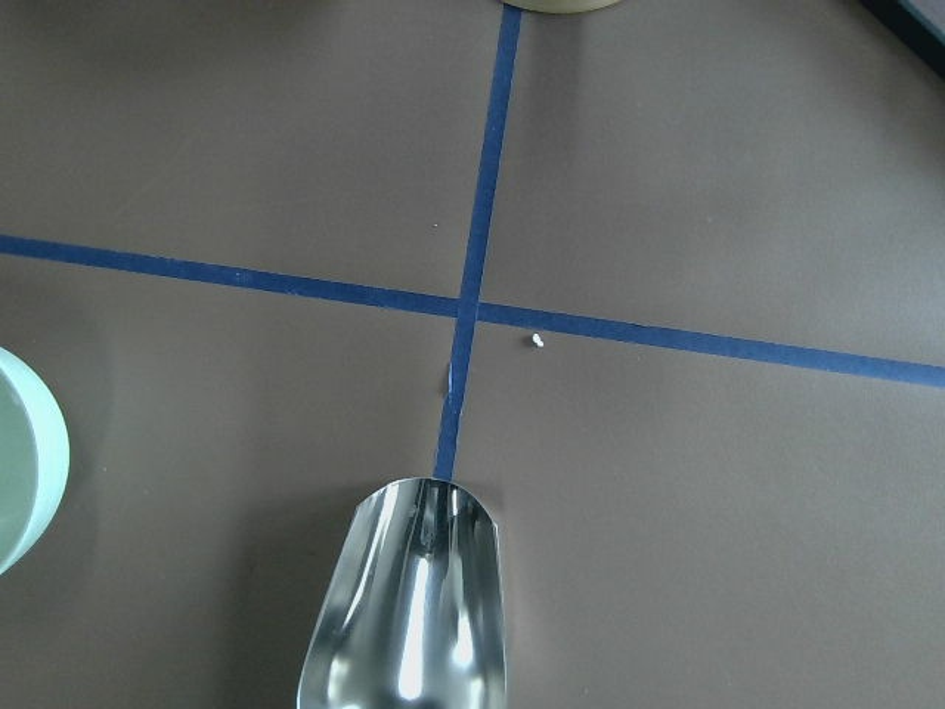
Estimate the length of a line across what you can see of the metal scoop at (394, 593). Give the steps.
Physical span ≈ 8.5 cm
Edge pixels: (327, 593), (499, 593)
Span in the image = 499 - 327 = 172 px
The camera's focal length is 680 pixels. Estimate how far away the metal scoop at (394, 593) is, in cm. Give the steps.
Distance from the camera = focal length * physical span / span in the image = 680 * 8.5 / 172 = 33.6 cm
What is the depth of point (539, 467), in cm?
35.2
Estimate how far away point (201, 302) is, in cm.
36.2
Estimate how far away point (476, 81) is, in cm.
35.4
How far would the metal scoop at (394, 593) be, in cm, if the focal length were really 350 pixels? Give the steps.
Distance from the camera = focal length * physical span / span in the image = 350 * 8.5 / 172 = 17.3 cm
